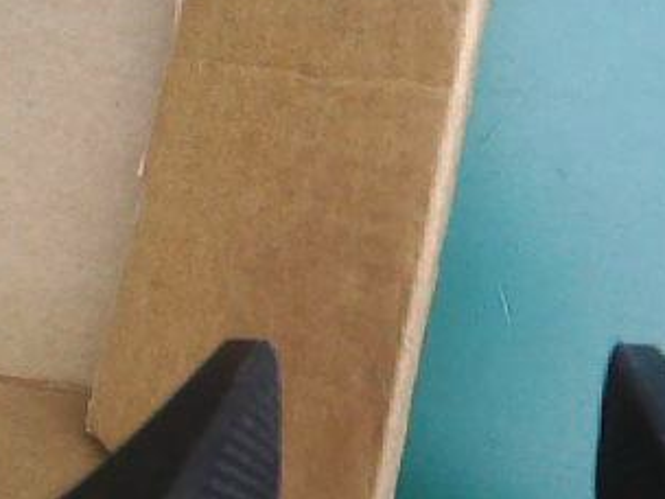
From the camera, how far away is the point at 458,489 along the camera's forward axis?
28.6 centimetres

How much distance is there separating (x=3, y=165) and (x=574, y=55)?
148 mm

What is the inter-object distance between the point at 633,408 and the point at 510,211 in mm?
178

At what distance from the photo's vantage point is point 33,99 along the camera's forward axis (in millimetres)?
279

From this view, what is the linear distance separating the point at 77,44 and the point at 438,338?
0.390ft

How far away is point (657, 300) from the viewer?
0.28 m

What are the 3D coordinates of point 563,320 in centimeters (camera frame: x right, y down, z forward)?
(6.0, 1.9, 28.1)

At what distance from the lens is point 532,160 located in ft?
0.91

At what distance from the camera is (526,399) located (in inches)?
11.15

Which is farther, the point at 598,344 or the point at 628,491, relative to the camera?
the point at 598,344

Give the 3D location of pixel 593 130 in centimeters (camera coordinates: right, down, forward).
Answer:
(6.8, -3.1, 27.7)

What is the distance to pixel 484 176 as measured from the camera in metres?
0.28

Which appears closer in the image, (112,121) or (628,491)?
(628,491)

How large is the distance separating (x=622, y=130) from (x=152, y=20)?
0.409 ft

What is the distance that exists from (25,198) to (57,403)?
0.05 m

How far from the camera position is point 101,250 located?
0.28 m

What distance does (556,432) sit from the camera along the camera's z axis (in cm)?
28.3

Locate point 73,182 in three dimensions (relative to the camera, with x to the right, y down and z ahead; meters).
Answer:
(-0.065, -0.017, 0.281)

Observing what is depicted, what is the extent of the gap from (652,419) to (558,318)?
184 mm

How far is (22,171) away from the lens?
281 millimetres

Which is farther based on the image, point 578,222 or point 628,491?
point 578,222
